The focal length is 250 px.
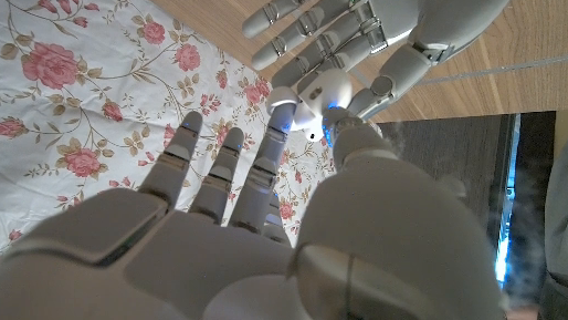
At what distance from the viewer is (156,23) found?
0.564 meters

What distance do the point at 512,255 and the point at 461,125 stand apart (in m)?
0.715

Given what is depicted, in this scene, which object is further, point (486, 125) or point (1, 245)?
point (486, 125)

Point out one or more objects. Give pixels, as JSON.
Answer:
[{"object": "case", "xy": [323, 92]}]

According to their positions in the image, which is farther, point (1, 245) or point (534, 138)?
point (534, 138)

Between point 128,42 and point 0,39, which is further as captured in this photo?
point 128,42

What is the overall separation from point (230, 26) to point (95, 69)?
0.996ft

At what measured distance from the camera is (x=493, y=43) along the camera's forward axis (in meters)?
0.465

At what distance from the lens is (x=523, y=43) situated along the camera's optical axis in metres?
0.451

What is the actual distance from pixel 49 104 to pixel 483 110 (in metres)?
0.983

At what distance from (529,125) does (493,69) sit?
123.9cm

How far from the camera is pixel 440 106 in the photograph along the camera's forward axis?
0.703 m

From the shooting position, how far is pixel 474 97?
62.8 cm

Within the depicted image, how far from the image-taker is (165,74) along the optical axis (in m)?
0.583

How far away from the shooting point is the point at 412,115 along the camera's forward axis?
779mm

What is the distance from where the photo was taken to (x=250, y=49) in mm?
648

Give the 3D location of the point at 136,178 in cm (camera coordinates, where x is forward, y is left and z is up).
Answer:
(55.2, 35.0, -4.1)

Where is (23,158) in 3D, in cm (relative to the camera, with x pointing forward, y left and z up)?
(42.0, 48.8, 0.2)
